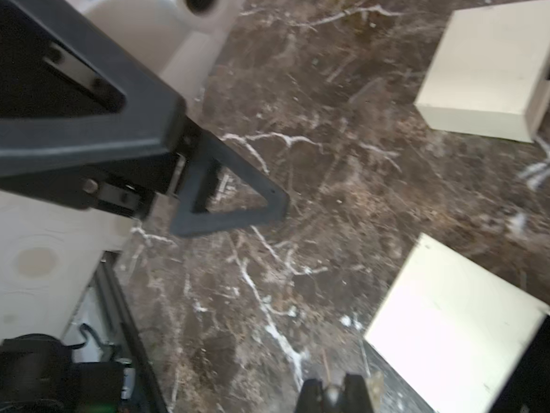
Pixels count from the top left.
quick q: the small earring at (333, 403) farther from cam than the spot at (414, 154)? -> No.
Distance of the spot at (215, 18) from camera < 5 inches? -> No.
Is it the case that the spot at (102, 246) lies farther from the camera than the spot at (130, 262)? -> Yes.
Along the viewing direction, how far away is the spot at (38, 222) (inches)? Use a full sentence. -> From the viewpoint of this photo, the spot at (38, 222) is 25.8 inches away.
